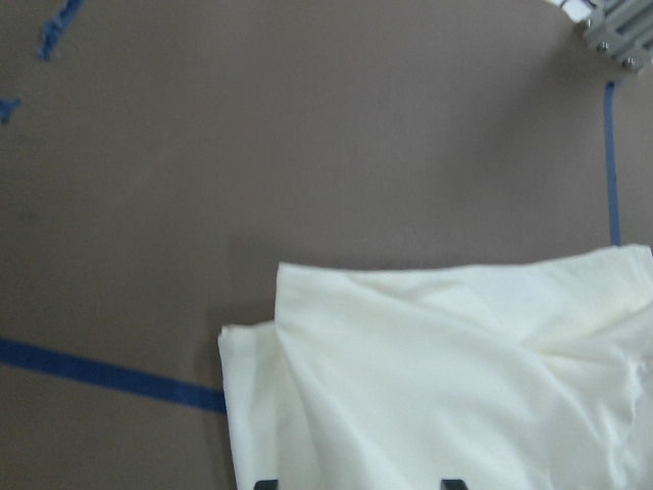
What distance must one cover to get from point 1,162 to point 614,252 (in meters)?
0.391

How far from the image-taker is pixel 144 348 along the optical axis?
0.214 m

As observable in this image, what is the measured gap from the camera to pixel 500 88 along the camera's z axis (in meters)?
0.368

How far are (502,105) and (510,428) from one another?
232 millimetres

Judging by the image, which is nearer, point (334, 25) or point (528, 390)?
point (528, 390)

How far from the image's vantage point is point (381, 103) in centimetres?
31.6

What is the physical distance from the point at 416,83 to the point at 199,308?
8.63 inches

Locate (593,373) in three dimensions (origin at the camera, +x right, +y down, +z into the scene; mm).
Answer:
(172, 81, 306)

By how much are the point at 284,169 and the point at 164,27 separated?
0.109 meters

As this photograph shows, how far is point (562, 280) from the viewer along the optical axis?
0.323 m

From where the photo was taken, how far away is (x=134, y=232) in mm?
229

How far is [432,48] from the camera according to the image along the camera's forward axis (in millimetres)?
353

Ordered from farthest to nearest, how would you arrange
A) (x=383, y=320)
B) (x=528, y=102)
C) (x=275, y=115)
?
1. (x=528, y=102)
2. (x=275, y=115)
3. (x=383, y=320)

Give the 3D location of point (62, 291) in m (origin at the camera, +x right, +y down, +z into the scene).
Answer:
(-0.117, 0.019, 0.209)

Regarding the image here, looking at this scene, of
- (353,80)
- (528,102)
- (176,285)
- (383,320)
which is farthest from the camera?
(528,102)

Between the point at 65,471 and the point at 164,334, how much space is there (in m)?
0.065

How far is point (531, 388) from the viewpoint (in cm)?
28.3

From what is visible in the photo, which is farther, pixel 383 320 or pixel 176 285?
pixel 383 320

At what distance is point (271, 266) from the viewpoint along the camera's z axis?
24.8 centimetres

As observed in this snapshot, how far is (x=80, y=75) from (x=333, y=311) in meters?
0.180

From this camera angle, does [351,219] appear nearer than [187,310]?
No

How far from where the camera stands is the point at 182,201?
9.54 inches

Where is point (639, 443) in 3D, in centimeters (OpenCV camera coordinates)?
(19.9, 12.5, 30.0)
